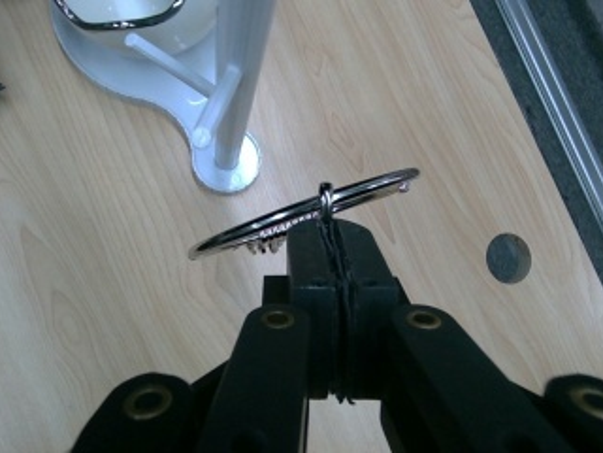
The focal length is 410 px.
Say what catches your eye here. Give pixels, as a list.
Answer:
- thin metal ring (306,216)

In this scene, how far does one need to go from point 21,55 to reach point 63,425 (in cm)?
29.8

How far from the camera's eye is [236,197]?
35.2 cm

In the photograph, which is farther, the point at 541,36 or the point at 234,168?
the point at 541,36

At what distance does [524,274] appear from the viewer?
1.321 ft

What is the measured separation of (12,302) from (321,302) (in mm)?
324

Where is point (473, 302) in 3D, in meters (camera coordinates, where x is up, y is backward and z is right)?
(-0.072, -0.388, 0.162)

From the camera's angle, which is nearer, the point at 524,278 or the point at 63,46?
the point at 63,46

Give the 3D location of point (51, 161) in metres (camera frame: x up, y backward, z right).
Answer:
(0.053, -0.325, -0.203)

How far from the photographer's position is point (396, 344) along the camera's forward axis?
0.069 meters

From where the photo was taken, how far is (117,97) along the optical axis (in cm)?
33.9

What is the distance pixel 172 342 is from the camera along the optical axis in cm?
32.9

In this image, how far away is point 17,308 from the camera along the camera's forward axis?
30.7 centimetres

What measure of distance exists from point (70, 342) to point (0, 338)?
50 mm

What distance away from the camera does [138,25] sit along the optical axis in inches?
10.34

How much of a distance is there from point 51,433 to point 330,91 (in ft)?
1.192

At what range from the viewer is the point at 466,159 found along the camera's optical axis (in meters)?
0.401
